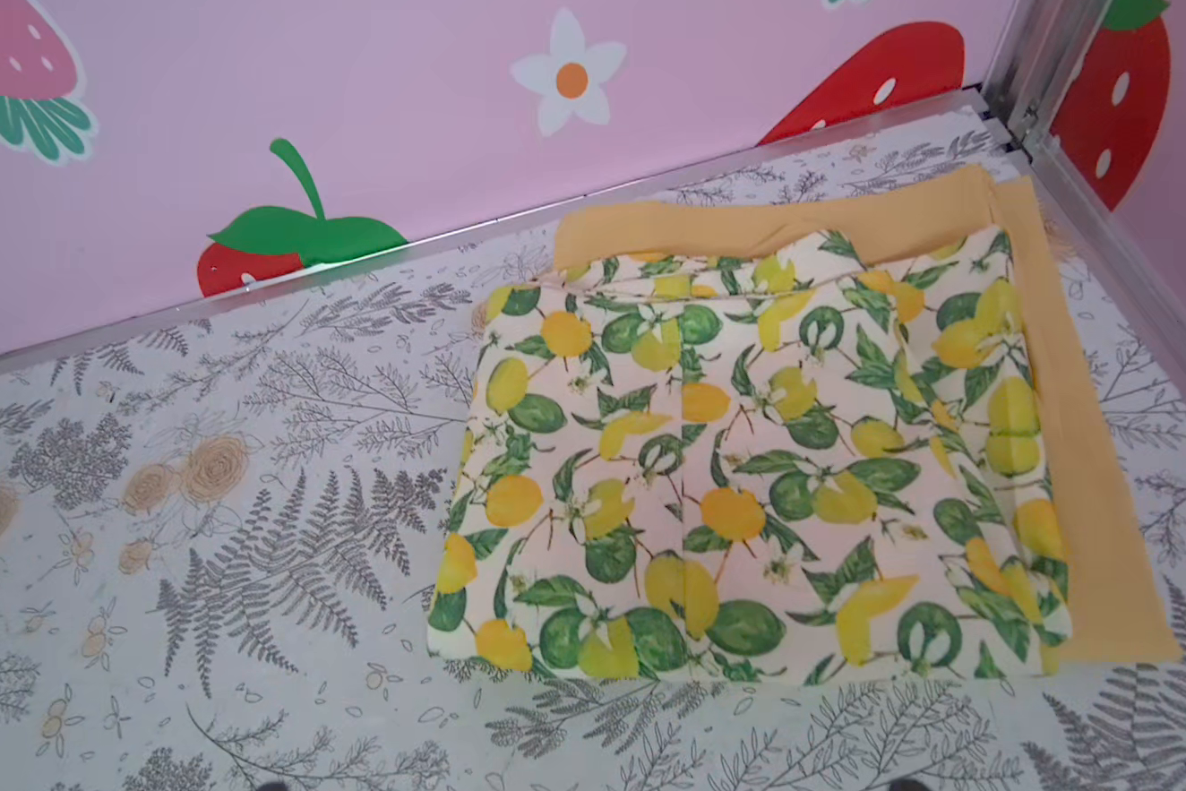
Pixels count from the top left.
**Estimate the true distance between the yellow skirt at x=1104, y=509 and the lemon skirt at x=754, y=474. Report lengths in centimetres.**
around 14.4 centimetres

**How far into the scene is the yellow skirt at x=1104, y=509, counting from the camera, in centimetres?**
around 24.3 centimetres

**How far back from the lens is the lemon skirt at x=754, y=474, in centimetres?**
around 23.5 centimetres

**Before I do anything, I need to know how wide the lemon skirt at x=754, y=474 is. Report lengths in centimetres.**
around 22.7 centimetres

